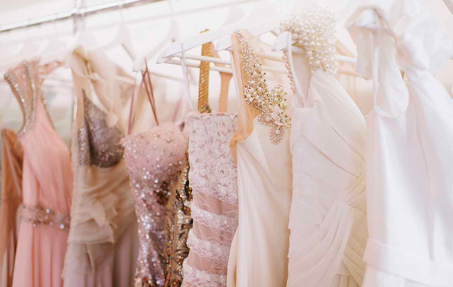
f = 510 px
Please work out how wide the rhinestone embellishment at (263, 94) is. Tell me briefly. The estimated width of the rhinestone embellishment at (263, 94) is 8.3cm.
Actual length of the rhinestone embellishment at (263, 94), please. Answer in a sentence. Measured end to end, the rhinestone embellishment at (263, 94) is approximately 24.9cm.
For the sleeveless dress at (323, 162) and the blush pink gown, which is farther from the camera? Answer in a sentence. Comparing the sleeveless dress at (323, 162) with the blush pink gown, the object at greater depth is the blush pink gown.
